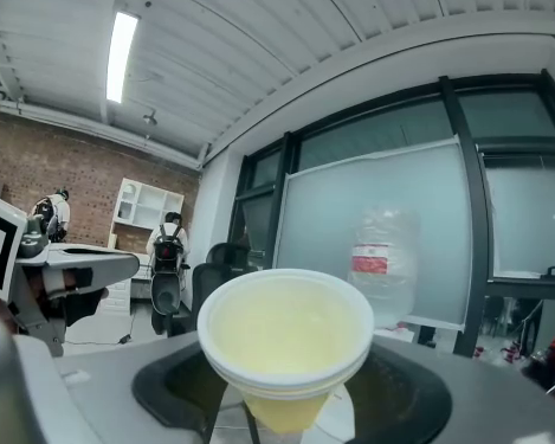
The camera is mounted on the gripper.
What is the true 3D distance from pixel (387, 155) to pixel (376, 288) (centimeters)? 114.5 centimeters.
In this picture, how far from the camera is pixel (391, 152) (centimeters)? 119.9 centimeters.
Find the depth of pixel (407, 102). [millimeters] 1201 millimeters.
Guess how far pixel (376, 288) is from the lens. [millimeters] 512 millimeters.
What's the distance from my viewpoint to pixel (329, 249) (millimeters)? 1402 millimeters.
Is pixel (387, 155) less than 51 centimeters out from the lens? Nope.
